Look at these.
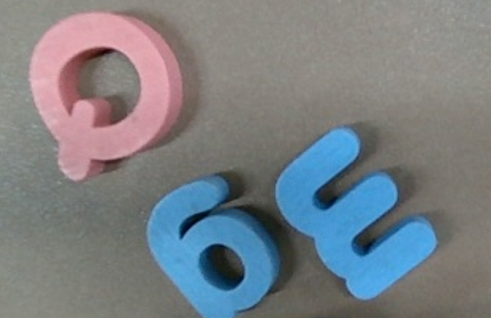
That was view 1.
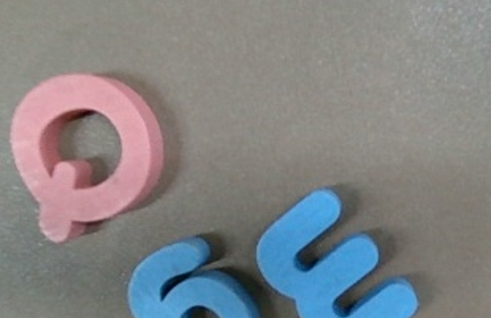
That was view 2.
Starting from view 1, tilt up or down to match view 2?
Up
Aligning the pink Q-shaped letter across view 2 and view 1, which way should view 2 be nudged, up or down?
Up
